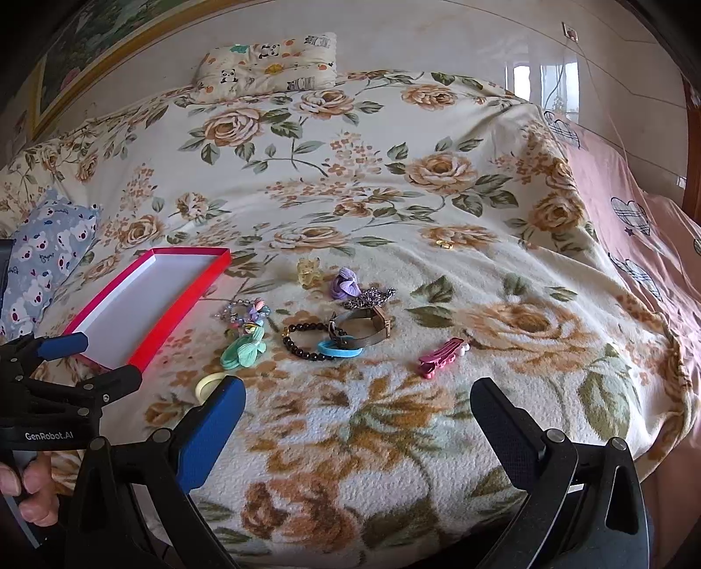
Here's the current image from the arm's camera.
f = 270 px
<question>Find the distance between the point at [382, 302] and the camera. Report lengths in inches. Tell me briefly.</question>
<answer>From where the picture was taken, the point at [382, 302] is about 12.1in away.</answer>
<question>Find the distance between the point at [405, 215] and the camera. Report lengths in inches. Tell me briefly.</question>
<answer>From where the picture was taken, the point at [405, 215] is about 21.3in away.</answer>
<question>Find the distance between the point at [318, 97] and the camera. Report lengths in inches. Tell me briefly.</question>
<answer>From where the picture was taken, the point at [318, 97] is about 22.1in away.</answer>
<question>Find the distance between the point at [406, 234] and the camera. Report lengths in inches. Tell me briefly.</question>
<answer>From where the picture was taken, the point at [406, 234] is about 18.0in away.</answer>
<question>Find the distance between the point at [308, 191] and the camera. Report lengths in inches. Tell me briefly.</question>
<answer>From where the picture was taken, the point at [308, 191] is about 24.8in away.</answer>
<question>Find the distance between the point at [209, 240] and the camera. Report lengths in inches. Tell me briefly.</question>
<answer>From where the picture was taken, the point at [209, 240] is about 20.4in away.</answer>
<question>What's the distance to the point at [429, 395] from the camera position in inches? Tell me briefly.</question>
<answer>The point at [429, 395] sits 7.7in from the camera.</answer>
